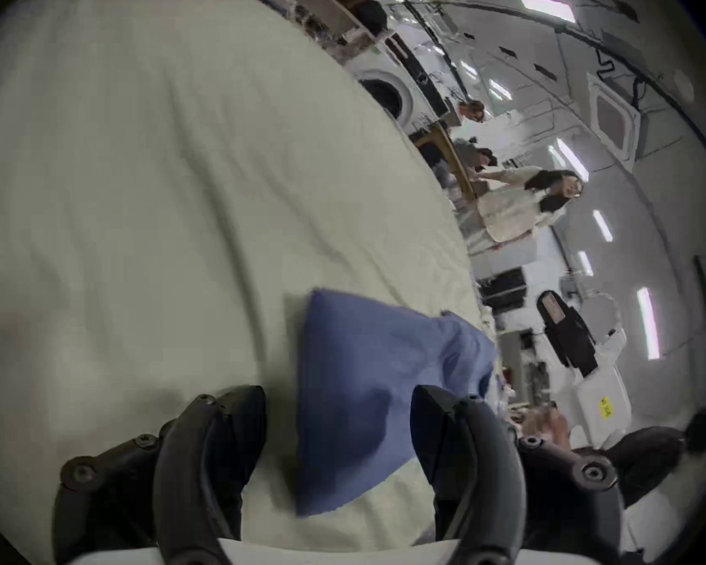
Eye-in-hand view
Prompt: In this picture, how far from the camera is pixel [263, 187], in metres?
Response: About 0.122 m from the camera.

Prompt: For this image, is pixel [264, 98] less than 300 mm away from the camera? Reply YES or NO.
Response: YES

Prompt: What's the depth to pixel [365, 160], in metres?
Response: The depth is 0.273 m.

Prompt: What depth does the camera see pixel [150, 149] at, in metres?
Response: It's roughly 0.068 m from the lens.

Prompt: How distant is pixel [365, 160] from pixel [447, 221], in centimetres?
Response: I get 52.3 cm.

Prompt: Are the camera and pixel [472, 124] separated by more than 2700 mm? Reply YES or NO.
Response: YES

